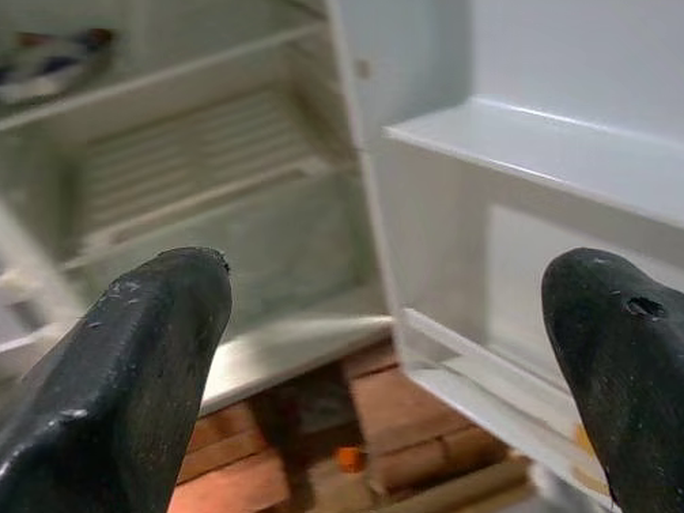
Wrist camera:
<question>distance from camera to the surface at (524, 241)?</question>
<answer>It's roughly 0.508 m from the lens.</answer>
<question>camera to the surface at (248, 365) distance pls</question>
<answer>0.795 m or so.</answer>
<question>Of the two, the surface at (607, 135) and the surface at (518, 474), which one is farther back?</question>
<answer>The surface at (518, 474) is the farther one.</answer>
